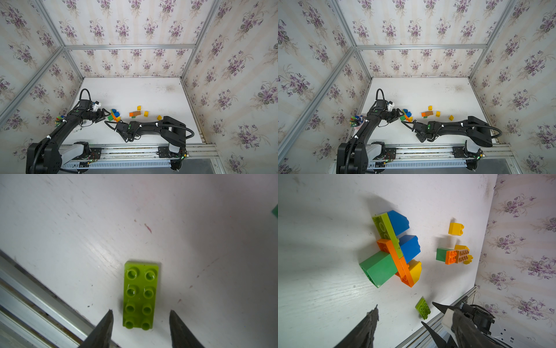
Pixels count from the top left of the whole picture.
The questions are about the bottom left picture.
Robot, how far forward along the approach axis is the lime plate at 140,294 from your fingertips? around 0.3 inches
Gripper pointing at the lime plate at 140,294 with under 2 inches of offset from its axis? yes
